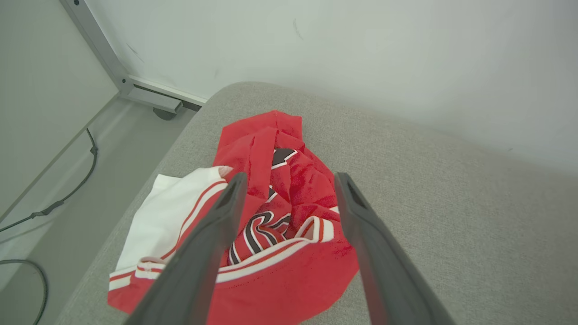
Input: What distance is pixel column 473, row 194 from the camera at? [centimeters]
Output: Approximately 27.3 cm.
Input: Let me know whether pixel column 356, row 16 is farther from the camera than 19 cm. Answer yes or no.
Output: Yes
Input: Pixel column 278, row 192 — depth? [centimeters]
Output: About 20.3 cm from the camera.
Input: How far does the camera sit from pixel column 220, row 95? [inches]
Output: The depth is 14.2 in.
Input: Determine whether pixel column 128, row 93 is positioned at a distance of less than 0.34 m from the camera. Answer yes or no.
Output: No
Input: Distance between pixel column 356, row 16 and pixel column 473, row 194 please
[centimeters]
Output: roughly 31.7 cm
